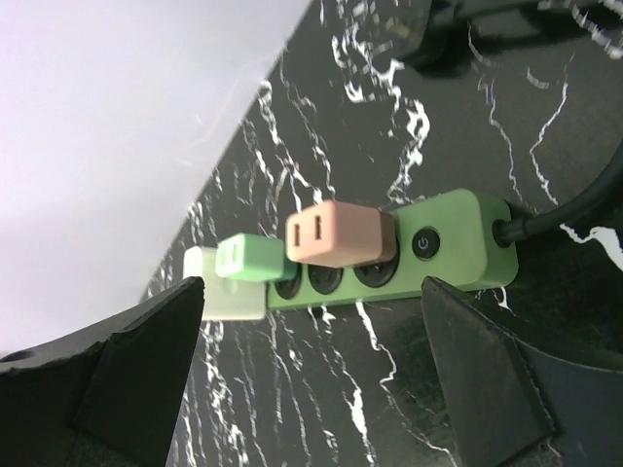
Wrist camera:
Q: If a divider were set up midway between the socket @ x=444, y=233 and the mint green plug, which compartment would the mint green plug end up in, from the camera's view: right or left?
A: left
Q: Quick one, camera's view: which side of the socket is farther from the gripper, left or right?
A: right
